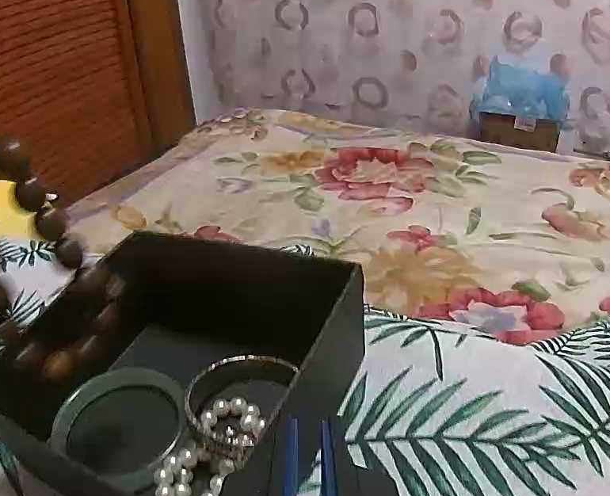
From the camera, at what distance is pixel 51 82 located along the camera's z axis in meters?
0.998

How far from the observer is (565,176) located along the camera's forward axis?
1052 millimetres

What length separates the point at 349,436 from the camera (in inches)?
7.74

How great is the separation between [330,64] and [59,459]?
2084 millimetres

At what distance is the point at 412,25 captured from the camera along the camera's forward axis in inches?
70.96

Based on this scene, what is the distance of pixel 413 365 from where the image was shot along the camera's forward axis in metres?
0.223

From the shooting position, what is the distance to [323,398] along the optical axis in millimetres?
180

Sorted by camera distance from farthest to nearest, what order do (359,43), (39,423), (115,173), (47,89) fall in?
(359,43), (115,173), (47,89), (39,423)

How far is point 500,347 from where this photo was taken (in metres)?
0.224

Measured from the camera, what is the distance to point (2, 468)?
190 mm

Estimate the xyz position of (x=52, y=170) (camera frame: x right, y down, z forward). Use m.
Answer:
(-0.600, -0.200, 1.051)

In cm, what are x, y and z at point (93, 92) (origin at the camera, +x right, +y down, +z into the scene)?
(-53.7, -41.2, 112.7)

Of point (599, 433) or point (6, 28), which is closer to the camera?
point (599, 433)

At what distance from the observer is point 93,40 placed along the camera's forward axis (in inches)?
43.01

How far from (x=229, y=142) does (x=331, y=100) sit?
96.4cm

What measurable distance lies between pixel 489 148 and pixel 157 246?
1.125 m

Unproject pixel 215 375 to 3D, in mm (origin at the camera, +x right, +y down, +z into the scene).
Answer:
(-41, 58, 218)

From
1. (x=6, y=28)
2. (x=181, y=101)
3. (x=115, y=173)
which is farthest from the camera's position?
(x=181, y=101)

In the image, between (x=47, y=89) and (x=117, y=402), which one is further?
(x=47, y=89)

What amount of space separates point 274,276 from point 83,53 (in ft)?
3.714

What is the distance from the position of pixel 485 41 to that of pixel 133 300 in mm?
1888

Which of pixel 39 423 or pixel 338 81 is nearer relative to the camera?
pixel 39 423

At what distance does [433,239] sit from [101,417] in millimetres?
722
